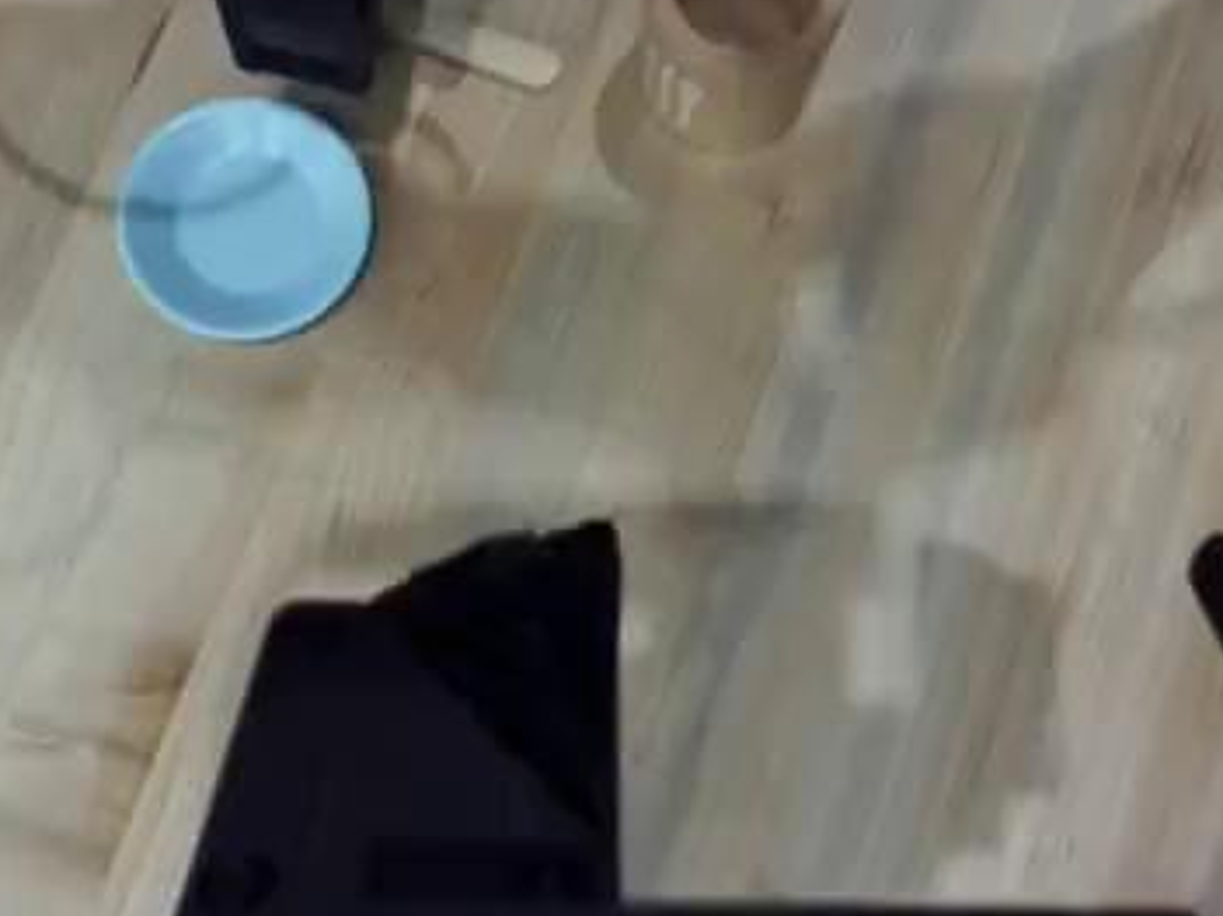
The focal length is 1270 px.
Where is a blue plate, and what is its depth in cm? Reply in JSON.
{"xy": [242, 203], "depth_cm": 40.6}
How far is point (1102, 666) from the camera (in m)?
0.403
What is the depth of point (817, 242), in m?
0.416
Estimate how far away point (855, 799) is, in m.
0.394
